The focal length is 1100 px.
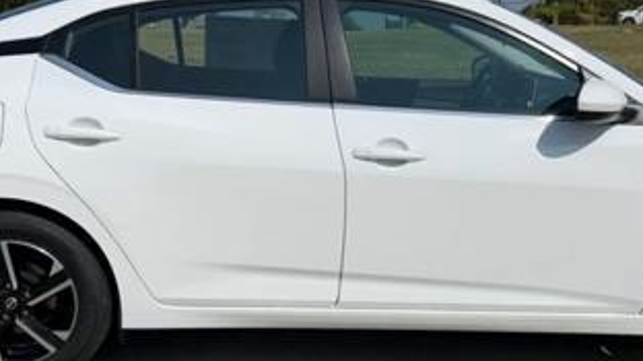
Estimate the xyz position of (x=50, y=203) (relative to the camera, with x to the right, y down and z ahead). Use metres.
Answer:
(-1.00, 0.08, 4.07)

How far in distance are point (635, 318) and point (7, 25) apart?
8.79 feet

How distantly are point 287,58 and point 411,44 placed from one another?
1.61 feet

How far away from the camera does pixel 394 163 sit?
4.04m

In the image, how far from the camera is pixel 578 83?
4.17 m

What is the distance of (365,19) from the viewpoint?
14.1ft

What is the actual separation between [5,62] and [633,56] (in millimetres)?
27028

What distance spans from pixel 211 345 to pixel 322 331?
555 millimetres

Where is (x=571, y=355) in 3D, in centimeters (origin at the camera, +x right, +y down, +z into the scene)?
(110, 77, 473)

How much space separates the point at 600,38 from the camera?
44.1 meters

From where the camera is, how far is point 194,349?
187 inches

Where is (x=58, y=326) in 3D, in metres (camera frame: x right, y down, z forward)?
(-1.01, 0.56, 4.23)

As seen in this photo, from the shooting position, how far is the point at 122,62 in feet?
13.9

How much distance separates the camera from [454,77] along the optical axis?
426 centimetres

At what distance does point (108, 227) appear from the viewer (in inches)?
162

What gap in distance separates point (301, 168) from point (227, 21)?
0.68 metres

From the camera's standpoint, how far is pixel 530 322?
4197mm

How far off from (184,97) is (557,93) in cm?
141
